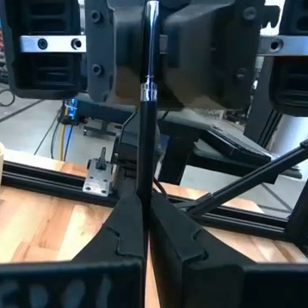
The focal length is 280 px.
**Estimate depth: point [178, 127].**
33.4 in

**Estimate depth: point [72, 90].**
6.3 in

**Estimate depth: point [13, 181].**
19.5 in

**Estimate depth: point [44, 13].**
5.7 in

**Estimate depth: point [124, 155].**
19.5 in

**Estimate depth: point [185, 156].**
35.1 in

